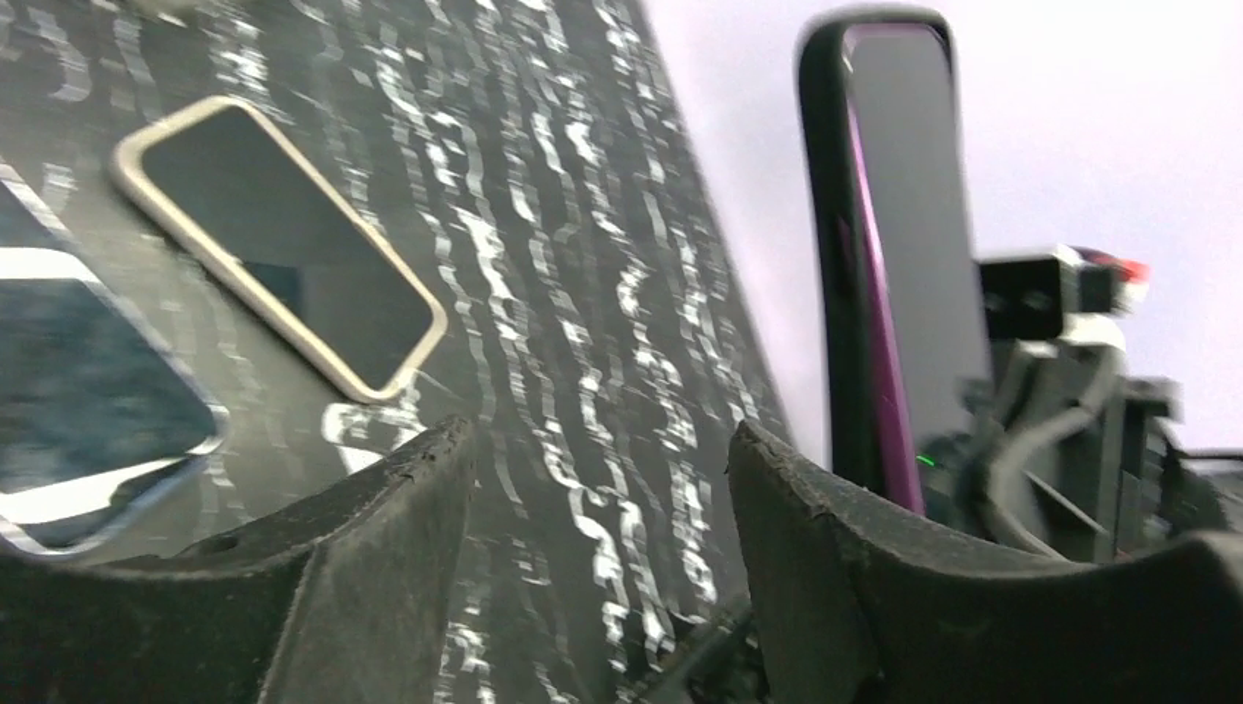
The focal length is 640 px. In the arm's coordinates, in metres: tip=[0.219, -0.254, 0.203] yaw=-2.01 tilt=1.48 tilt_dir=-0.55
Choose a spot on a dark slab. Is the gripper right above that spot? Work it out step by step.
Dark slab: pixel (481, 116)
Going straight down, the gripper lands at: (236, 556)
Offset right in the picture ~ 0.070 m
Offset up in the picture ~ 0.327 m
Picture right, in the arm's axes = (cos(yaw), sin(yaw)) = (cos(-2.01), sin(-2.01)) = (-0.425, -0.905)
Picture up, in the arm's axes = (-sin(yaw), cos(yaw)) = (0.905, -0.425)
Move = offset right * picture right + offset up * picture up = 0.070 * (-0.425, -0.905) + 0.327 * (0.905, -0.425) = (0.266, -0.202) m
New position = tip + move = (0.219, -0.254) + (0.266, -0.202) = (0.485, -0.456) m
Length of the move = sqrt(0.266**2 + (-0.202)**2) = 0.334 m
Lined up (within 0.02 m)? 0.334 >= 0.02, so no
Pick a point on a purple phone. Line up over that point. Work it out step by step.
Purple phone: pixel (921, 277)
Going straight down, the gripper lands at: (236, 556)
Offset right in the picture ~ 0.043 m
Offset up in the picture ~ 0.039 m
Picture right, in the arm's axes = (cos(yaw), sin(yaw)) = (cos(-2.01), sin(-2.01)) = (-0.425, -0.905)
Picture up, in the arm's axes = (-sin(yaw), cos(yaw)) = (0.905, -0.425)
Move = offset right * picture right + offset up * picture up = 0.043 * (-0.425, -0.905) + 0.039 * (0.905, -0.425) = (0.017, -0.055) m
New position = tip + move = (0.219, -0.254) + (0.017, -0.055) = (0.236, -0.309) m
Length of the move = sqrt(0.017**2 + (-0.055)**2) = 0.058 m
Already lined up (within 0.02 m)? 0.058 >= 0.02, so no
